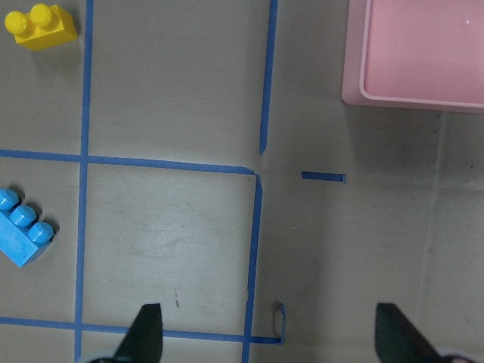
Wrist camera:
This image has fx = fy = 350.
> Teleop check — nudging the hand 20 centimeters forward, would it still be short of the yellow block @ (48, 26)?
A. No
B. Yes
B
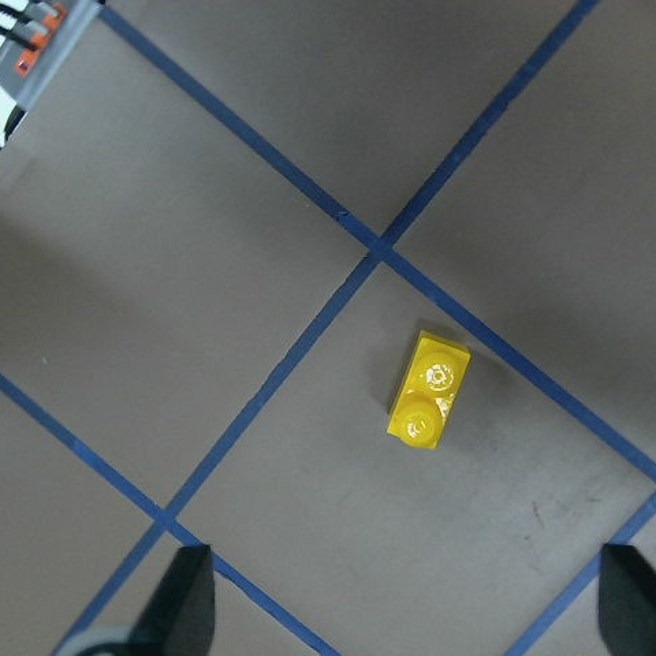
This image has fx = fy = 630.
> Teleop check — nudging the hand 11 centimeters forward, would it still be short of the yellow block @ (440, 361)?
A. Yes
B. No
A
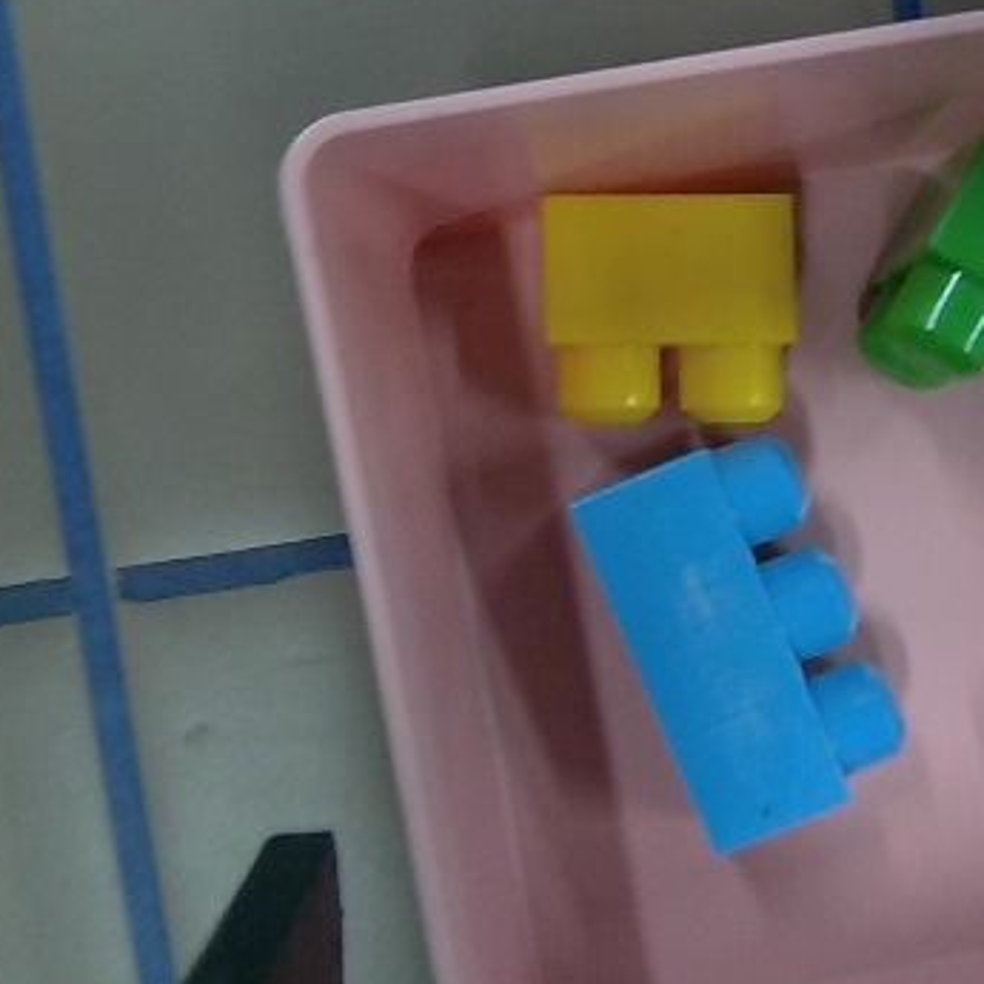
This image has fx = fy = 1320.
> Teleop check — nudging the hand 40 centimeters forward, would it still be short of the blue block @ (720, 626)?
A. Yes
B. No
B
